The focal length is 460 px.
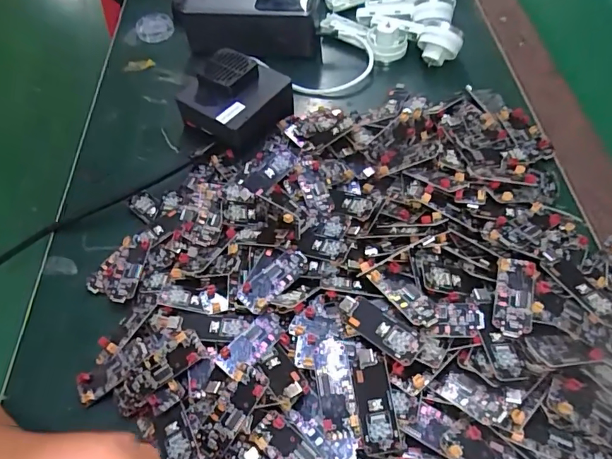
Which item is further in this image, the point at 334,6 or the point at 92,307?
the point at 334,6

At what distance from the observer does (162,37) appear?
503 millimetres

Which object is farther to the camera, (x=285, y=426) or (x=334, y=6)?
(x=334, y=6)

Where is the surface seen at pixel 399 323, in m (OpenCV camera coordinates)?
(0.052, 0.052, 0.258)

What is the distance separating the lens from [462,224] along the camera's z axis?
312 mm

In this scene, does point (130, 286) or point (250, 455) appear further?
point (130, 286)

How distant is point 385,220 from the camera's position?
0.33 m

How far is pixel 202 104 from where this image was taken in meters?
0.38

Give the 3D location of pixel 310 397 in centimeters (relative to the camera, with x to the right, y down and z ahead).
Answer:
(0.3, 9.2, 25.5)

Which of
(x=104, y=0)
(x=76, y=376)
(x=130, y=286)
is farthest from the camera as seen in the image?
(x=104, y=0)

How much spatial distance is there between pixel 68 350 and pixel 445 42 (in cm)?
40.0

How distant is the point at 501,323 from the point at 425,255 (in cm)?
5.7

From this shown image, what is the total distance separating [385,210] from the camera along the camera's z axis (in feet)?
1.10

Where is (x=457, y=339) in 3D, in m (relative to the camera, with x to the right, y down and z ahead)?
(0.082, 0.060, 0.252)

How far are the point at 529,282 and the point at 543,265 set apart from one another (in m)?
0.02

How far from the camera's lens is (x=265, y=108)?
0.39 metres

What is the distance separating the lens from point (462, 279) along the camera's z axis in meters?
0.28

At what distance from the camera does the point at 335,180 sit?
36.1cm

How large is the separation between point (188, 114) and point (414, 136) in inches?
7.47

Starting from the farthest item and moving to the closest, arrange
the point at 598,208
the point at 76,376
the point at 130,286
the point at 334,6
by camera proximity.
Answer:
the point at 334,6, the point at 598,208, the point at 130,286, the point at 76,376

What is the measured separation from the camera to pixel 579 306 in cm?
26.1

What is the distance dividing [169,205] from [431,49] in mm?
280

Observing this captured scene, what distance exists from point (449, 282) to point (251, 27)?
32.0 cm
